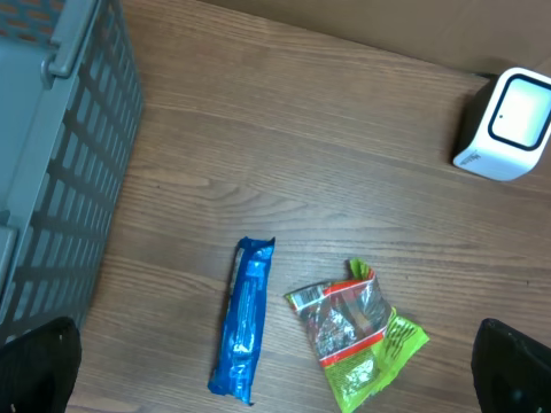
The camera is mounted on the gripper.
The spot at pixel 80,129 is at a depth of 0.278 meters.
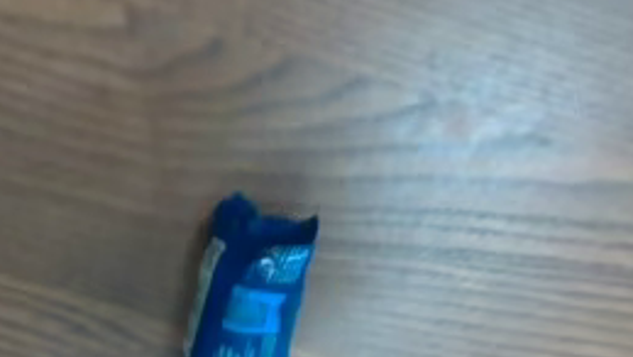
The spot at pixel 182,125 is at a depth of 0.341 meters.
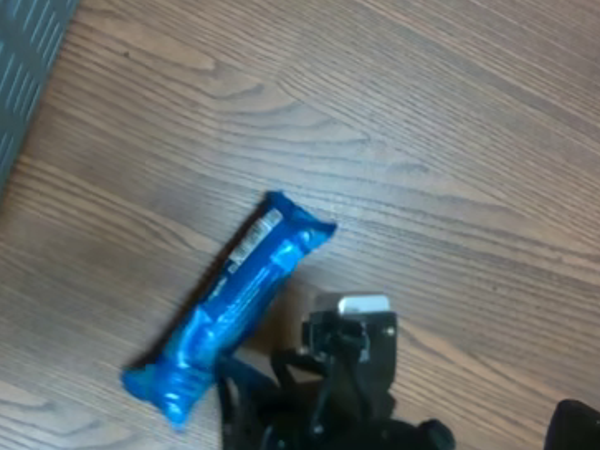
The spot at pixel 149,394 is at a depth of 0.385 meters.
